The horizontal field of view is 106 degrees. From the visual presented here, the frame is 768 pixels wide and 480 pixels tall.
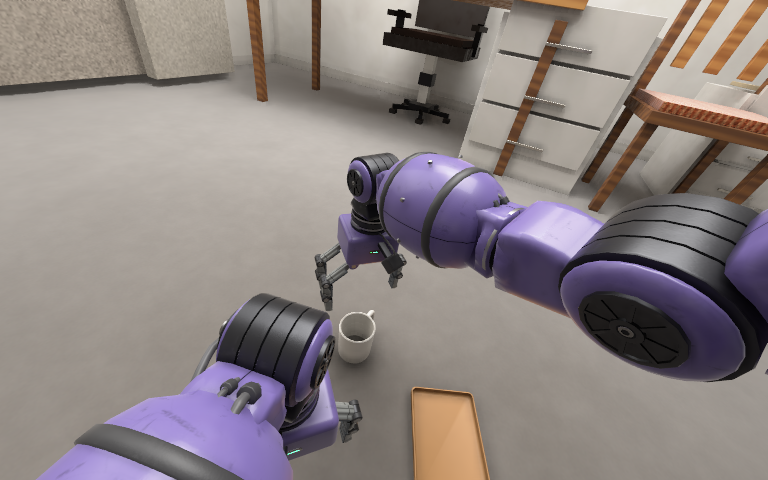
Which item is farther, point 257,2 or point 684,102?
point 257,2

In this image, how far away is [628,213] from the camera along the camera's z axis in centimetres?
20.2

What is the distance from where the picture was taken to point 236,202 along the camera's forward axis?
1.038 meters

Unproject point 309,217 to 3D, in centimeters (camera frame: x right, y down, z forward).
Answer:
(-26.3, -7.9, 103.3)

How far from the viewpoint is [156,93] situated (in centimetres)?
181.5

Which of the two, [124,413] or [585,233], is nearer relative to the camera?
[124,413]

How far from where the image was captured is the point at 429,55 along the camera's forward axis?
204.9cm

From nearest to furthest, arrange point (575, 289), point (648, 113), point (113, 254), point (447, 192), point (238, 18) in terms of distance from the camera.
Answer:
point (575, 289)
point (447, 192)
point (113, 254)
point (648, 113)
point (238, 18)

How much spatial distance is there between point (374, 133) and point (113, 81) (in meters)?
1.707

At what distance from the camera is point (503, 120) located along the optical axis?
1454 mm

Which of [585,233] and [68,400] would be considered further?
[68,400]

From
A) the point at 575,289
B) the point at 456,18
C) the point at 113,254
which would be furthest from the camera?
the point at 456,18

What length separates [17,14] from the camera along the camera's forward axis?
138.8cm

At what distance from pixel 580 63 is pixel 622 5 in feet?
4.190

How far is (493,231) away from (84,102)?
2220mm

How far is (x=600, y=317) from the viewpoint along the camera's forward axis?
0.621 ft

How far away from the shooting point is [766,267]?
0.127 metres

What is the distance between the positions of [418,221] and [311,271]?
592 mm

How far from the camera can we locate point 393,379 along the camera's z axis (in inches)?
24.46

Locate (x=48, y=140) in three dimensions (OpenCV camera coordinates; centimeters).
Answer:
(-135.3, -40.1, 118.2)

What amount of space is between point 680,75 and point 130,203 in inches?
123.72

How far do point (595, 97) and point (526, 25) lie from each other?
0.426 metres

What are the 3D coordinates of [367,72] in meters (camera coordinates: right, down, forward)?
(-0.158, -1.607, 2.811)
